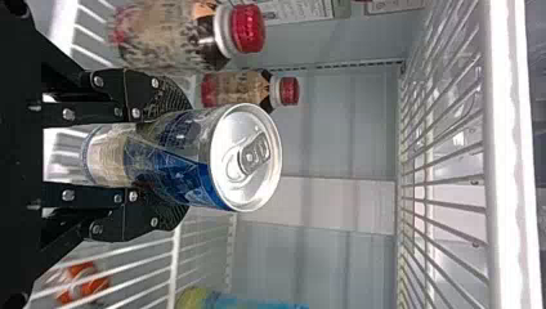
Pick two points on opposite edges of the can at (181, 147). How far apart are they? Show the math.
Physical size ≈ 4.7 cm
Endpoints: (177, 112), (189, 204)
Size in the image = √((189 - 177)² + (204 - 112)²) = 93 px
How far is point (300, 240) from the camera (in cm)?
49.0
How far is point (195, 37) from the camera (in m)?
0.218
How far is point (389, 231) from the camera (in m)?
0.433
